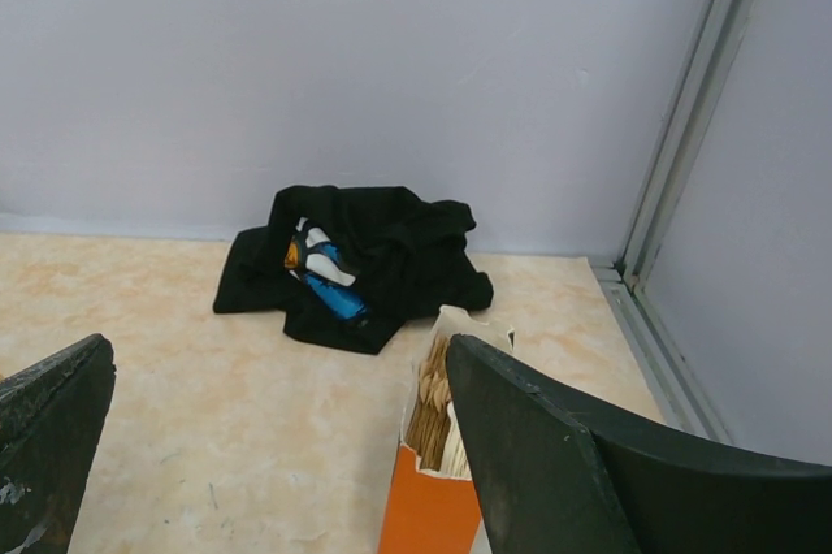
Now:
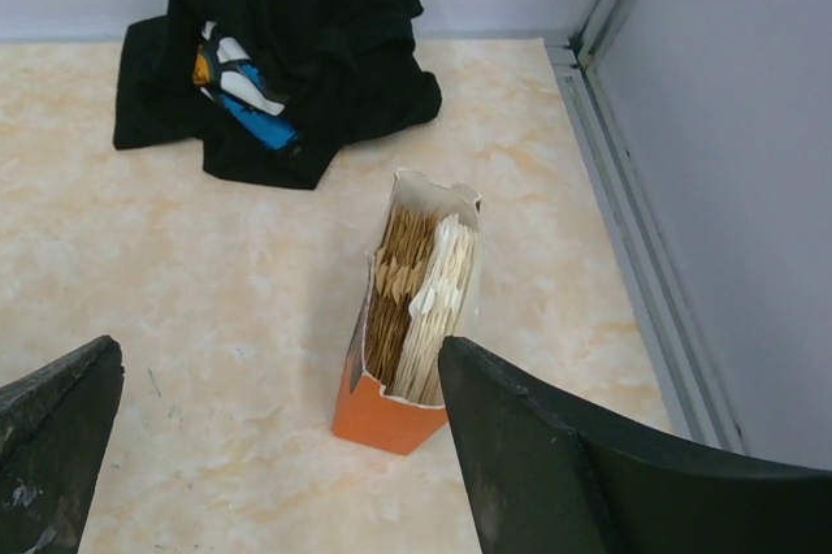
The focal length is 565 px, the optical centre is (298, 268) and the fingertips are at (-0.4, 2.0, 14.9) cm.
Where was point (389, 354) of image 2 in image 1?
[431, 460]
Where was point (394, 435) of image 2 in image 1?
[438, 545]
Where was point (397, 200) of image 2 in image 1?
[440, 332]
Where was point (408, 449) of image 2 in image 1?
out of view
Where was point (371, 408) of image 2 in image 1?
[409, 498]
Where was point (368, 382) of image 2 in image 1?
[405, 455]
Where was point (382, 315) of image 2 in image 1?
[425, 423]
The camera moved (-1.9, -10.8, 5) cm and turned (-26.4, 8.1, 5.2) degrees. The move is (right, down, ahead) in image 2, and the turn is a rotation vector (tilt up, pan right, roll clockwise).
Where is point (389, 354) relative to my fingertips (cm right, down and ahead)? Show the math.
Match in image 1: (431, 460)
Lens distortion: small
Corrected for the turn = (431, 460) rotated by (26.4, -8.1, -5.2) degrees = (348, 183)
Shift in y = 183 - 354 = -171 px
Pixels from centre = 183 - 268 = -85 px
Depth = (focal length * move down - pixels from centre * move ahead) / shift = (565 * (-10.8) - (-85) * 5) / (-171) = (-6102 - (-425)) / (-171) = -5677 / (-171) = 33.2 cm
Right of the camera = (x - centre x) * depth / focal length = (389 - 298) * 33.2 / 565 = 5.3 cm
Down from the camera = (y - centre y) * depth / focal length = (354 - 268) * 33.2 / 565 = 5.1 cm
From the fingertips = (right, down, depth) - fingertips = (5.3, 5.1, 33.2) - (-0.4, 2.0, 14.9) = (5.7, 3.1, 18.3) cm
Would closing now pinch that exact spot? no
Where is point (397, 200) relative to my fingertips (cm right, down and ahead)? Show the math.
Match in image 1: (440, 332)
Lens distortion: small
Corrected for the turn = (440, 332) rotated by (26.4, -8.1, -5.2) degrees = (355, 54)
Shift in y = 54 - 200 = -146 px
Pixels from centre = 54 - 268 = -214 px
Depth = (focal length * move down - pixels from centre * move ahead) / shift = (565 * (-10.8) - (-214) * 5) / (-146) = (-6102 - (-1070)) / (-146) = -5032 / (-146) = 34.5 cm
Right of the camera = (x - centre x) * depth / focal length = (397 - 298) * 34.5 / 565 = 6.0 cm
Down from the camera = (y - centre y) * depth / focal length = (200 - 268) * 34.5 / 565 = -4.2 cm
From the fingertips = (right, down, depth) - fingertips = (6.0, -4.2, 34.5) - (-0.4, 2.0, 14.9) = (6.4, -6.2, 19.6) cm
Would closing now pinch that exact spot? no
